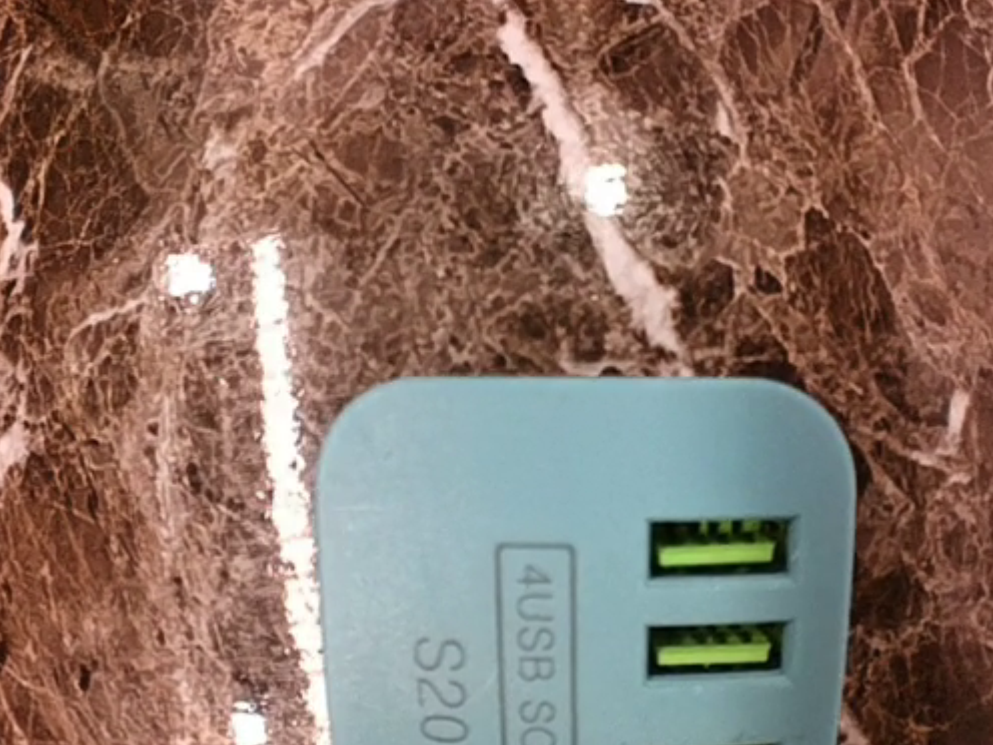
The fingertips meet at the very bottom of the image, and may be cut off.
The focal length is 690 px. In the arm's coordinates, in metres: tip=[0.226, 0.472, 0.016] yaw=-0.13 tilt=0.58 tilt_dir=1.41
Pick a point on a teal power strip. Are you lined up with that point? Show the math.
Teal power strip: at (585, 577)
Spot straight below the gripper: (584, 742)
Error right in the picture ~ 0.000 m
Error up in the picture ~ 0.031 m
Picture right, in the arm's axes = (cos(yaw), sin(yaw)) = (cos(-0.13), sin(-0.13)) = (0.992, -0.130)
Picture up, in the arm's axes = (-sin(yaw), cos(yaw)) = (0.130, 0.992)
Move = error right * picture right + error up * picture up = 0.000 * (0.992, -0.130) + 0.031 * (0.130, 0.992) = (0.004, 0.031) m
New position = tip + move = (0.226, 0.472) + (0.004, 0.031) = (0.230, 0.503) m
Distance to move = sqrt(0.004**2 + 0.031**2) = 0.031 m
Lined up (within 0.02 m)? 0.031 >= 0.02, so no
